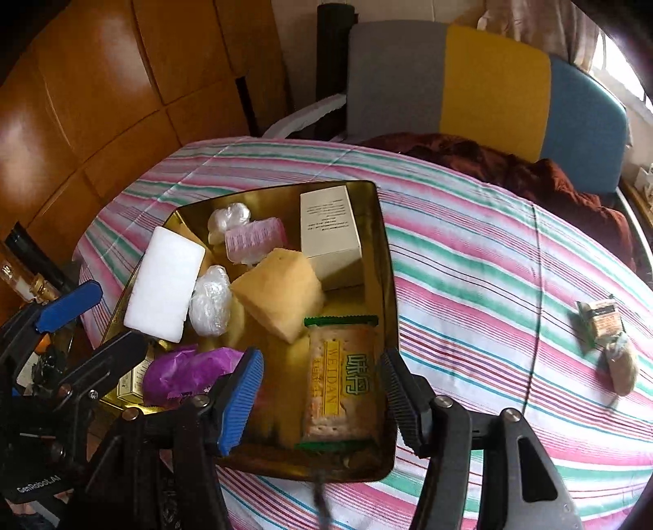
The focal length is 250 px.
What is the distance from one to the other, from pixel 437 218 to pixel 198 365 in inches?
11.96

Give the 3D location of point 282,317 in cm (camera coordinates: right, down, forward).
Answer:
(-2.9, 2.5, 18.9)

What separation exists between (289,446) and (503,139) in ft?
3.148

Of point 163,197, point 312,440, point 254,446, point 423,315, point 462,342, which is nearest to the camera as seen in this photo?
point 312,440

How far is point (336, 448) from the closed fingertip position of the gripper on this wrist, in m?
0.077

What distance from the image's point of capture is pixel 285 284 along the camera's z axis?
183 millimetres

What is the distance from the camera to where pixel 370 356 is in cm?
17.9

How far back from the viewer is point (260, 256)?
25.9 cm

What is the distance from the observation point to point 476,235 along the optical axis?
0.262 m

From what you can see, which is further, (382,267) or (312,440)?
(382,267)

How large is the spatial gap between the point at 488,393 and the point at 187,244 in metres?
0.302

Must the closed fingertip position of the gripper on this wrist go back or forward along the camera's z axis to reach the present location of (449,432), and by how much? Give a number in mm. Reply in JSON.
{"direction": "back", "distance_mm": 71}

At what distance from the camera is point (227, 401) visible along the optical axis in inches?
2.97

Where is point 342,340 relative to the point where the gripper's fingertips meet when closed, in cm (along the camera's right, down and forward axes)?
(1.5, 0.7, 6.2)

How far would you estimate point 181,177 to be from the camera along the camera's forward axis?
492 millimetres

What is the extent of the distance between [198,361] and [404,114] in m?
0.954

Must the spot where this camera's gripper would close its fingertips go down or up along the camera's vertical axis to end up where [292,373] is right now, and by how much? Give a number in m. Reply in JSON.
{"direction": "down", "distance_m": 0.039}

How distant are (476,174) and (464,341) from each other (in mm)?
487

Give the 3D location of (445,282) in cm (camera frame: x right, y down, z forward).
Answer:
(12.5, -0.2, 23.2)

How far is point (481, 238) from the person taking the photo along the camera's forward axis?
25.9 cm

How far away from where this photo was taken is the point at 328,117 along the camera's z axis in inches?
35.07

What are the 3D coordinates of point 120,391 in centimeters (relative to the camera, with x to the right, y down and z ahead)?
(-19.6, 10.5, 16.9)

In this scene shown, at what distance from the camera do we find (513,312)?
7.85 inches

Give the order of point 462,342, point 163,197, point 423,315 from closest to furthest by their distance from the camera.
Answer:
point 462,342 < point 423,315 < point 163,197

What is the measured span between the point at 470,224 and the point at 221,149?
59.4 cm

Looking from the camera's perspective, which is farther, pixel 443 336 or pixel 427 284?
pixel 427 284

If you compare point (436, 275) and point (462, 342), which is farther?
point (436, 275)
